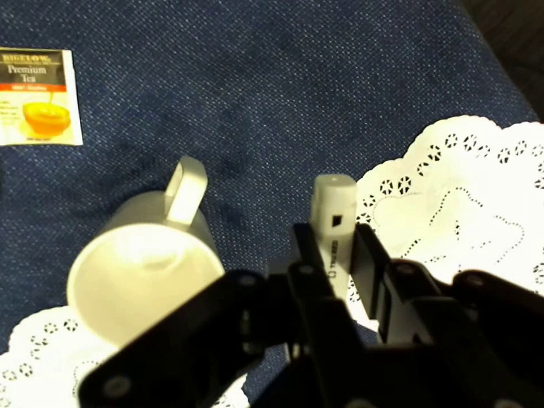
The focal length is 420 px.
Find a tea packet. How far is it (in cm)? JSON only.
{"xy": [31, 96], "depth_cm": 27.8}
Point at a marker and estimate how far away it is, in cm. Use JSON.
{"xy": [334, 206], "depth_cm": 15.8}
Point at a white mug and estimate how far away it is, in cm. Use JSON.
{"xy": [138, 283], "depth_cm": 32.0}
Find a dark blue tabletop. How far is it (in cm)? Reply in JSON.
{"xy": [251, 85], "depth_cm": 31.0}
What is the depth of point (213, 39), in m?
0.293
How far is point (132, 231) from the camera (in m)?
0.244
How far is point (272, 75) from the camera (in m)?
0.310
